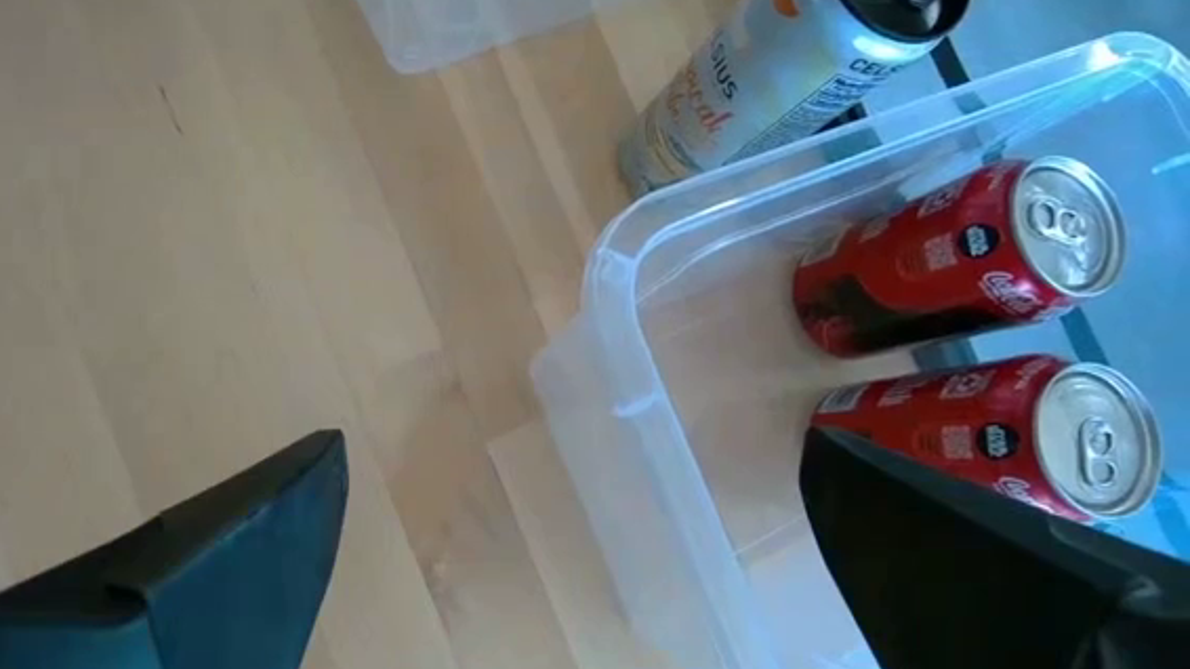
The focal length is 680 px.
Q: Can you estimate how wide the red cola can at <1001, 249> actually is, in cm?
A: About 5.9 cm, judging by the image.
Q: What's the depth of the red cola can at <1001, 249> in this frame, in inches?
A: Approximately 9.7 in.
